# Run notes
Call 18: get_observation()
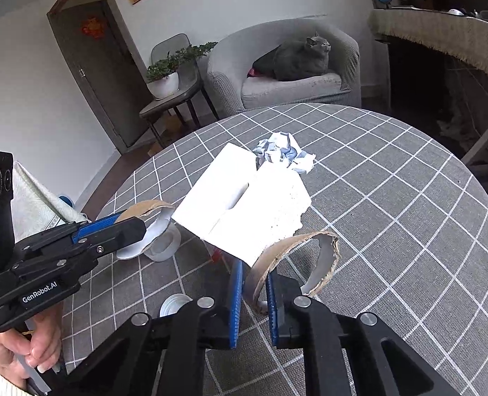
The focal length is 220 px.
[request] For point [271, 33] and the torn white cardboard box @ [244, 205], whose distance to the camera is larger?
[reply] Point [271, 33].
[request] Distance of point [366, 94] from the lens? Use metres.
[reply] 1.293 m.
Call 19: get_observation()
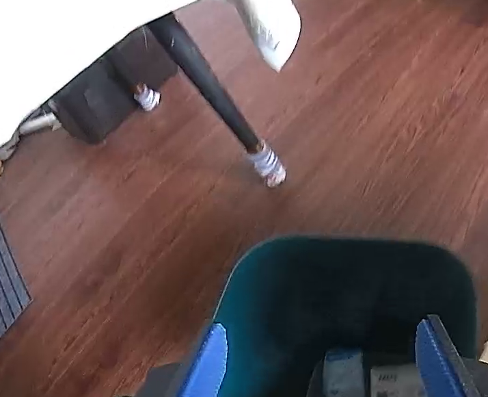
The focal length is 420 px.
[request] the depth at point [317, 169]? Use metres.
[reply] 0.818 m.
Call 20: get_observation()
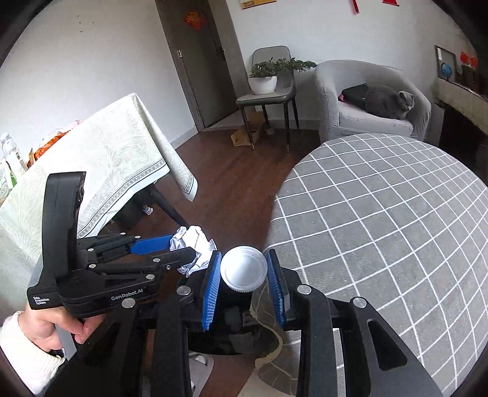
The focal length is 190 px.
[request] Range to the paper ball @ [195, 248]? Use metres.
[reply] 0.206 m.
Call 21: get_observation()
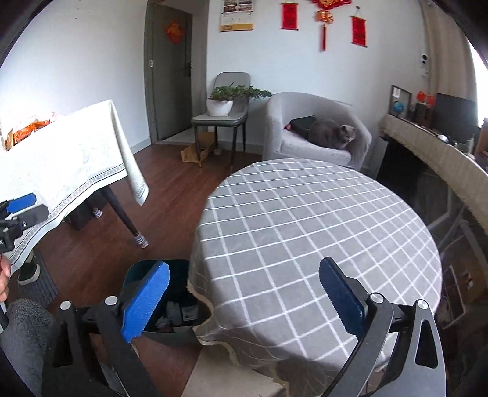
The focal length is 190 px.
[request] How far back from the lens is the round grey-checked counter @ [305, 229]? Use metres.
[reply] 0.275 m.
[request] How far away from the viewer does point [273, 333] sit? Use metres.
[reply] 0.153 m.
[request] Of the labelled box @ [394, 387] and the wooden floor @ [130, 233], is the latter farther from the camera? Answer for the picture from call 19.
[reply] Yes.
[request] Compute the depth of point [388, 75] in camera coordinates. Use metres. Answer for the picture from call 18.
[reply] 0.939 m.
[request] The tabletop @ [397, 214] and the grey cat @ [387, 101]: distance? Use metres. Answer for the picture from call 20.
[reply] 0.950 m.
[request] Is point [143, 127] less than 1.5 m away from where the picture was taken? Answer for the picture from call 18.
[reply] No.
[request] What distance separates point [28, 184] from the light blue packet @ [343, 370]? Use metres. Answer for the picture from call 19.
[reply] 1.068 m.
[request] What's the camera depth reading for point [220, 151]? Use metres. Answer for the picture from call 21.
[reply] 1.804 m.
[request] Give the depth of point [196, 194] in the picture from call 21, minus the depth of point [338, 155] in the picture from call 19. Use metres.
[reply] 0.422 m.
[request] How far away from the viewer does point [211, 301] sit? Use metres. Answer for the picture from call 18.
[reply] 0.077 m.
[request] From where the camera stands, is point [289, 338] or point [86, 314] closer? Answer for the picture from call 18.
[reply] Point [289, 338].
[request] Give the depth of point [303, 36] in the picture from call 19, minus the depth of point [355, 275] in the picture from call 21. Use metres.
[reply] 0.964 m.
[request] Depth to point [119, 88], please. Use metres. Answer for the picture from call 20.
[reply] 1.218 m.
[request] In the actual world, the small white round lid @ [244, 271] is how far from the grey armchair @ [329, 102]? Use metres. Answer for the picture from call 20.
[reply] 0.970 m.
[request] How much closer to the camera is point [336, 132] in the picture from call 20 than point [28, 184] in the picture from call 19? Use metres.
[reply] 0.293 m.
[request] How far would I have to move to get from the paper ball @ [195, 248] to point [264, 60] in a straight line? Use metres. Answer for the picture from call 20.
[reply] 1.618 m.
